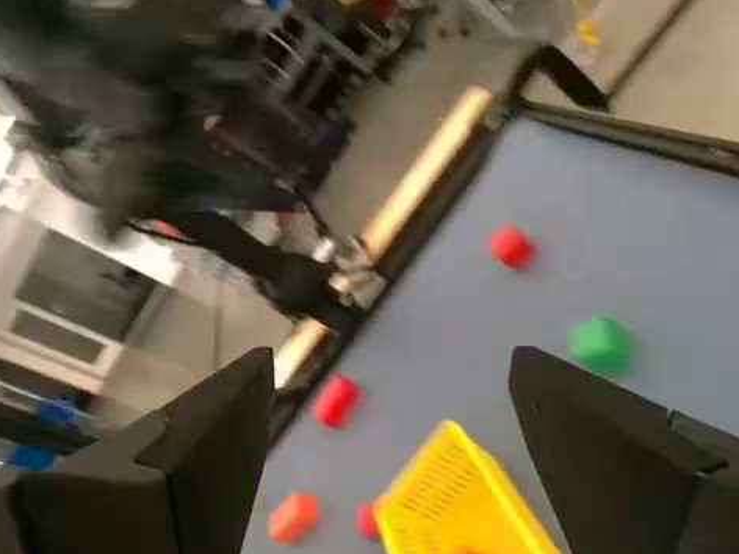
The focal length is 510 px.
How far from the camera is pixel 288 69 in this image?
389.0cm

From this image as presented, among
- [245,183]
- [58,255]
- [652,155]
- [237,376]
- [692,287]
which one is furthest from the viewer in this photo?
[58,255]

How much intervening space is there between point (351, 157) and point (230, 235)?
329.4cm

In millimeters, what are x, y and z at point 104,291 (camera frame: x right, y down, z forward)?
(-2467, 138, 4554)

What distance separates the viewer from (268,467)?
2.520ft

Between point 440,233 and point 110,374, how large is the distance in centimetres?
477.2

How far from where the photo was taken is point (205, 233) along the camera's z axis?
558 mm

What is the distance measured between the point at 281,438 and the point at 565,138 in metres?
0.577

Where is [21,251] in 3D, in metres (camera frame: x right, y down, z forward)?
(-3.026, -0.225, 4.207)

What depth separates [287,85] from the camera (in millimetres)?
3943

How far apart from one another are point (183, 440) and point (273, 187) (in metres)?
0.234

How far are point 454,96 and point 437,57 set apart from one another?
0.661m

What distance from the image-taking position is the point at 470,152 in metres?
0.701

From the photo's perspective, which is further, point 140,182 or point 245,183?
point 245,183

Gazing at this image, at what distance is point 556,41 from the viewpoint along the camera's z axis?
7.527ft

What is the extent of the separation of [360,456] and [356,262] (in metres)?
0.308

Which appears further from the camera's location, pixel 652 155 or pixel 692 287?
pixel 652 155

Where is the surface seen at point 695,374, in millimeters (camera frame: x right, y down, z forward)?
(217, 65, 347)

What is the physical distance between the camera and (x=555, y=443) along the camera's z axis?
0.088 meters

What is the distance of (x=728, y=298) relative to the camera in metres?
0.353

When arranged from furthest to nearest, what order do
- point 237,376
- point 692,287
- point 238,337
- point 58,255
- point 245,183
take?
1. point 58,255
2. point 238,337
3. point 692,287
4. point 245,183
5. point 237,376

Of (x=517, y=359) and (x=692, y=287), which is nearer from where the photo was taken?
(x=517, y=359)

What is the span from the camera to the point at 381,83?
157.31 inches
